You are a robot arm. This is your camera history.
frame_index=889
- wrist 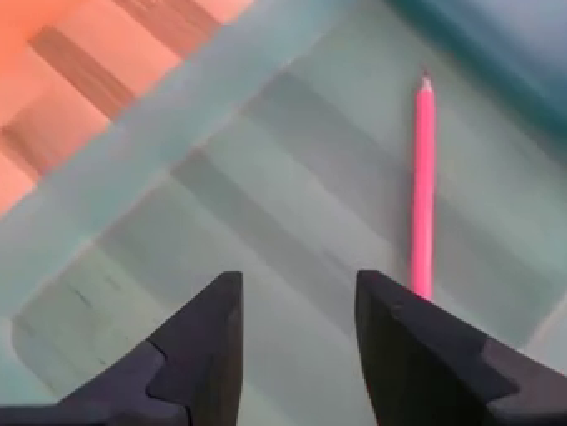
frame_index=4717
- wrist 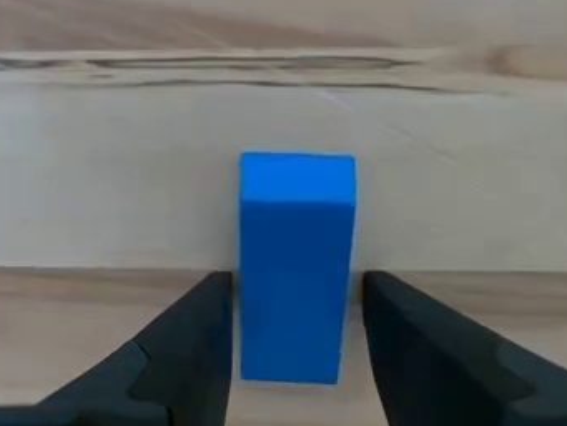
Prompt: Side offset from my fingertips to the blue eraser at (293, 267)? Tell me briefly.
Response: From here, 0.004m to the left.

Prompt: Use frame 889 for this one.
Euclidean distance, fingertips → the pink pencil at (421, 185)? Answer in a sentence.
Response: The gap is 0.159m.

